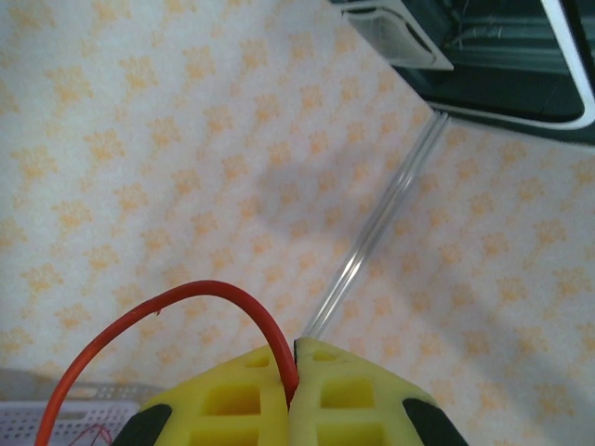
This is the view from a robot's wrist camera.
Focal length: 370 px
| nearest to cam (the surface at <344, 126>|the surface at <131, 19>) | surface at <131, 19> |
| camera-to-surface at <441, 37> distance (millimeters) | 3069 |
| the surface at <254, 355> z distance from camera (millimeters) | 81 |
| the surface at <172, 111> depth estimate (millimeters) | 591 |
